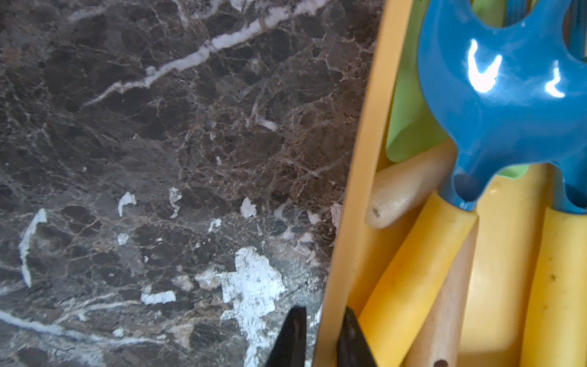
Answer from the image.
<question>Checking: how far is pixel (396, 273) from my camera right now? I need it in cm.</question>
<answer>I'd say 11.0 cm.</answer>
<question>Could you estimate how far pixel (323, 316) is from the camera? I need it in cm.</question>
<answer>Its depth is about 7.0 cm.</answer>
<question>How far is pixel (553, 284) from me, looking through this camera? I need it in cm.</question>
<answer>About 11.3 cm.</answer>
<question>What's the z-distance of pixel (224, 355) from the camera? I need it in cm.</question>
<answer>I'd estimate 16.3 cm.</answer>
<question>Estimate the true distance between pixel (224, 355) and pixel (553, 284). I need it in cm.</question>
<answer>~16.8 cm</answer>
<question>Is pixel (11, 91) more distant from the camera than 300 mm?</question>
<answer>no</answer>
